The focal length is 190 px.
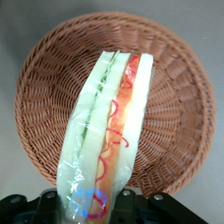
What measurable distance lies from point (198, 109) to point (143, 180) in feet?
0.482

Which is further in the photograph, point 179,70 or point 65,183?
point 179,70

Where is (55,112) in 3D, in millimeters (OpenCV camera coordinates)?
(-97, 1, 328)

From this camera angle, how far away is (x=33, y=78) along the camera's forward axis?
0.287m

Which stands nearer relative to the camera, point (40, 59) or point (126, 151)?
point (126, 151)

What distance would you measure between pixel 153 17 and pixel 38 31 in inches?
7.24

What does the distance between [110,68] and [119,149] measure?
0.061 meters

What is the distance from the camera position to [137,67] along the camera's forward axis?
14.1cm

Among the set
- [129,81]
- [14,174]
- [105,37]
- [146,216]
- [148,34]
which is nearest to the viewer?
[146,216]

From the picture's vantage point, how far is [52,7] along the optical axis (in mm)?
302

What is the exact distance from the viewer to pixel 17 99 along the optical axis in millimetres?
291

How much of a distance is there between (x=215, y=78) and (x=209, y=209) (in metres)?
0.237

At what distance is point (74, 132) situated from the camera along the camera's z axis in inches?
4.69

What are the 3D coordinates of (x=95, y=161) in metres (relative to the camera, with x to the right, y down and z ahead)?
(-0.009, 0.029, 0.110)

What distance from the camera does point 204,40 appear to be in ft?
0.901

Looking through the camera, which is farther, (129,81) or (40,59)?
(40,59)

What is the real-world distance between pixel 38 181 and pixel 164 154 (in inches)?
10.20

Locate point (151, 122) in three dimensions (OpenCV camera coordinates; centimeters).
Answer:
(6.2, 1.6, 29.7)

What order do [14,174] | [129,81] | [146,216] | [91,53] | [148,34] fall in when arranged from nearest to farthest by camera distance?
1. [146,216]
2. [129,81]
3. [148,34]
4. [91,53]
5. [14,174]

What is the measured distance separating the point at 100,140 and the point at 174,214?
5.5 centimetres

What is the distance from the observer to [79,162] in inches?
4.36

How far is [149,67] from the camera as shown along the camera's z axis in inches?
5.54

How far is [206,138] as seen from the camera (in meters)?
0.251
